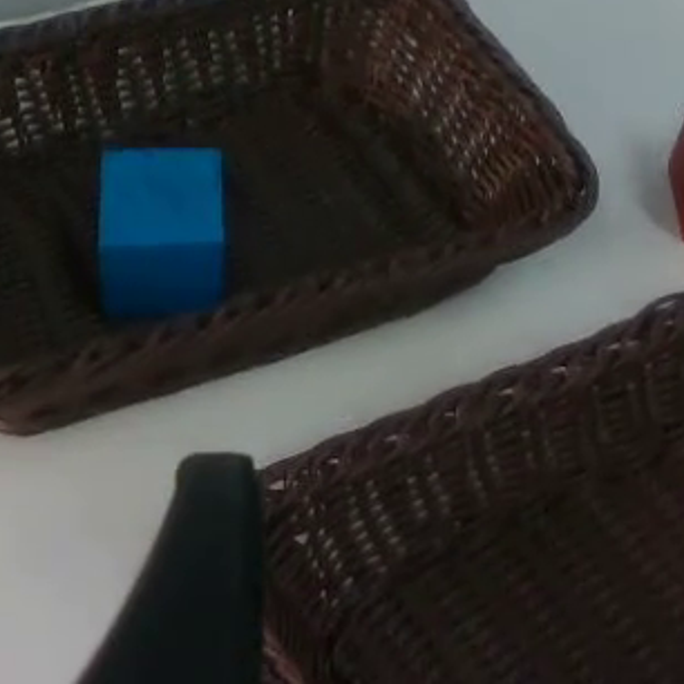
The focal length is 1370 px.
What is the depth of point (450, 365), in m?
0.569
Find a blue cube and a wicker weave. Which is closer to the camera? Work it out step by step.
Blue cube: at (162, 193), depth ≈ 54.6 cm
Wicker weave: at (399, 164), depth ≈ 63.0 cm
Comparison: 54.6 < 63.0
Closer to the camera: blue cube
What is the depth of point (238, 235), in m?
0.601
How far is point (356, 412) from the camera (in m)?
0.554
